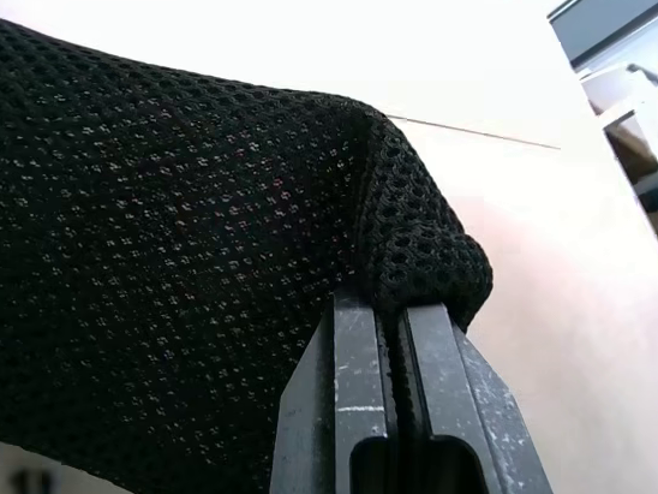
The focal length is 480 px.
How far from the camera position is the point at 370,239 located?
8.1 cm

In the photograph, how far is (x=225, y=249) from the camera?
0.099 metres

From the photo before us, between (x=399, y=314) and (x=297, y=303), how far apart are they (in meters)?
0.030

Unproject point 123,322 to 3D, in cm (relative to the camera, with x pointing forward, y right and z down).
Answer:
(9.2, -4.0, 1.5)

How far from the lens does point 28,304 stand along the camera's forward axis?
0.087 meters

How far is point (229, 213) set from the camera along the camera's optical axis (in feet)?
0.331

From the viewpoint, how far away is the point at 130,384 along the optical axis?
0.088 metres

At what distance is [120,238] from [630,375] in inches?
14.41

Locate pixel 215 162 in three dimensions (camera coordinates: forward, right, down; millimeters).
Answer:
(103, -25, -18)

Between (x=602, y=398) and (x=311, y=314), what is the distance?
27.6cm

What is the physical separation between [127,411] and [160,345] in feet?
0.043

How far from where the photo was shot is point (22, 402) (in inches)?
3.30

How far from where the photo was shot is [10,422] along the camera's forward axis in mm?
84

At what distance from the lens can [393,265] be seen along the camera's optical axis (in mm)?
74

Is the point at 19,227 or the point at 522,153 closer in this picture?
the point at 19,227

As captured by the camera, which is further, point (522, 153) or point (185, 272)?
point (522, 153)

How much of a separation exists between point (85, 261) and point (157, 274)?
14 millimetres

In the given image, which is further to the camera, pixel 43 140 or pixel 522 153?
pixel 522 153

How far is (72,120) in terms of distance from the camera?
0.094 meters

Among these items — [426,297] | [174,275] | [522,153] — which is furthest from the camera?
[522,153]

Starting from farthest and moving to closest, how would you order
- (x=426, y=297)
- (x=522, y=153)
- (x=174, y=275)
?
(x=522, y=153) > (x=174, y=275) > (x=426, y=297)

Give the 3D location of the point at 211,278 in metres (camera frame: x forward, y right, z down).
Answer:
(0.098, -0.024, 0.006)

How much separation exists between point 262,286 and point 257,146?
0.032m
